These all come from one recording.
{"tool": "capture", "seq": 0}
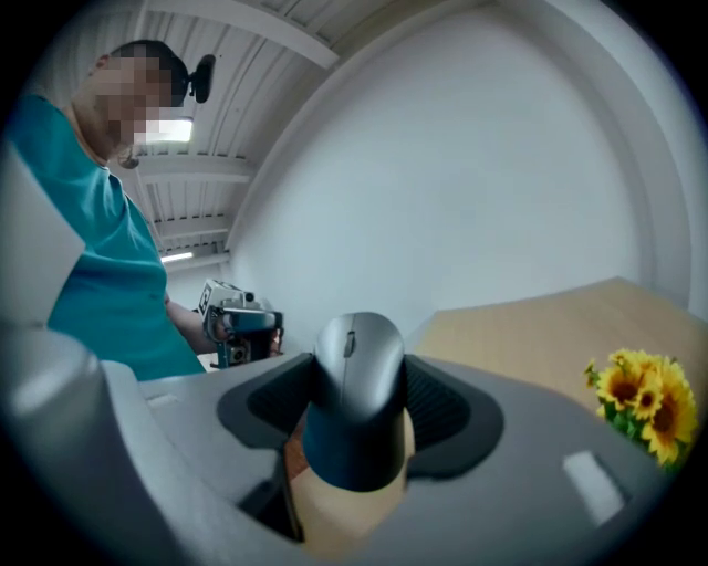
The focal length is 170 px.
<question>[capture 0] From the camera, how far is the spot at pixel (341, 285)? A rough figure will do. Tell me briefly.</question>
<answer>The depth is 131 cm.</answer>
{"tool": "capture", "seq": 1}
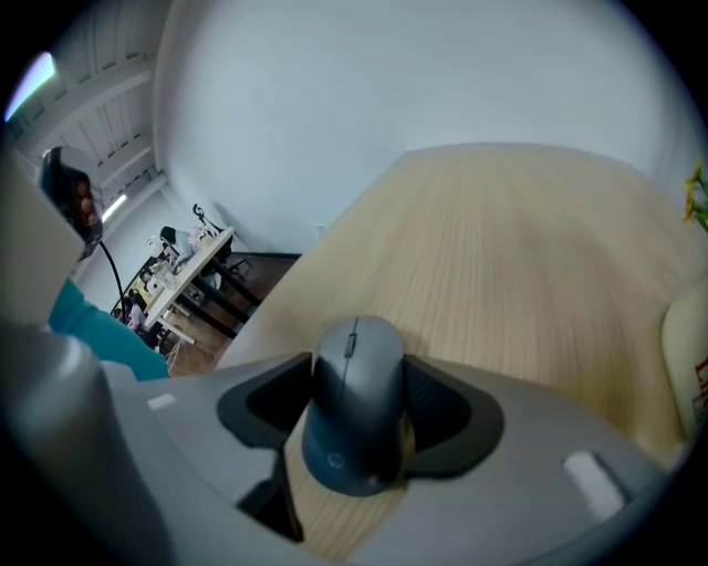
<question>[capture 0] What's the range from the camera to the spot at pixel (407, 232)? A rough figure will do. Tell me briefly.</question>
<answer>Close to 89 cm.</answer>
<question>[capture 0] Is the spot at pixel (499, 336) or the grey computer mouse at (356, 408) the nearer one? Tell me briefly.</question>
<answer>Closer: the grey computer mouse at (356, 408)</answer>
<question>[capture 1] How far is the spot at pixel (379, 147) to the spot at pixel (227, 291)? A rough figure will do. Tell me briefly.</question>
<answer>276 cm or so.</answer>
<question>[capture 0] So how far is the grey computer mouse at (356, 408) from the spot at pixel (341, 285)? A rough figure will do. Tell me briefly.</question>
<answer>approx 125 cm</answer>
